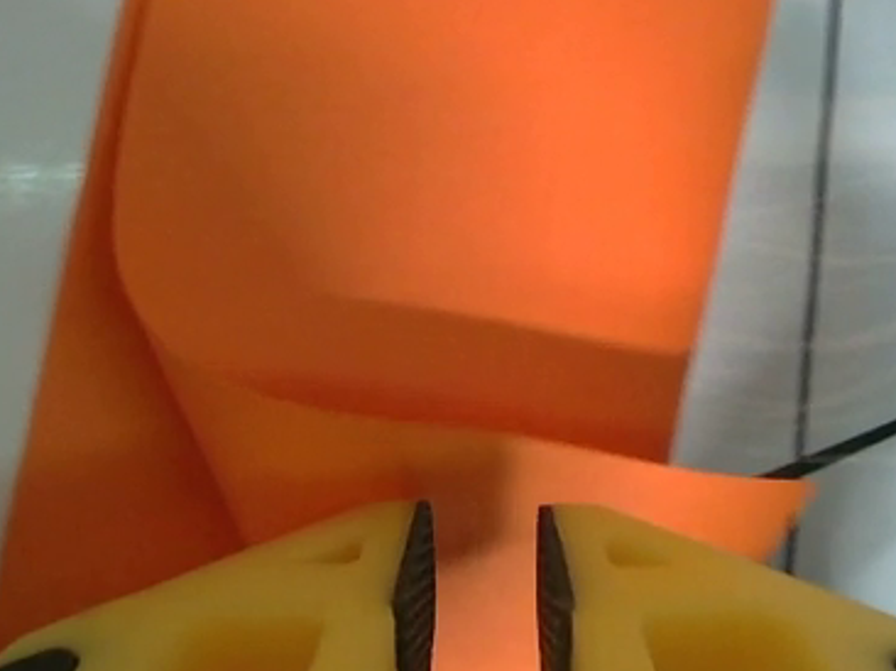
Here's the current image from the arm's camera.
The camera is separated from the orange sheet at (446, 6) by 4 inches.
